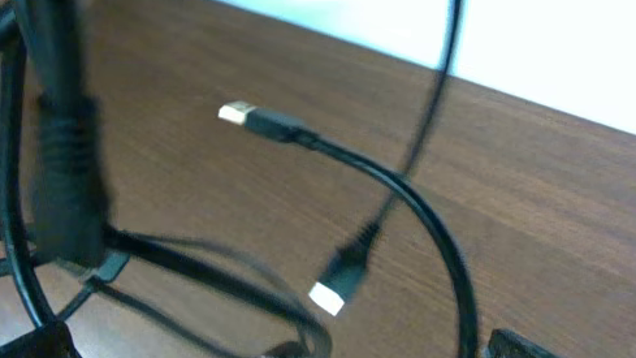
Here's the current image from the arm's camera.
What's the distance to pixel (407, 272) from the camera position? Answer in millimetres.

406 millimetres

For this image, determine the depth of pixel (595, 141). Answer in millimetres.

442 millimetres

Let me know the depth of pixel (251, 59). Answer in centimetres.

60.3 centimetres

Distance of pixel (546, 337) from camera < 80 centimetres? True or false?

true

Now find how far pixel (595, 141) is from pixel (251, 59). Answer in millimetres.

425 millimetres

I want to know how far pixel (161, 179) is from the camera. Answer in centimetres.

52.0 centimetres

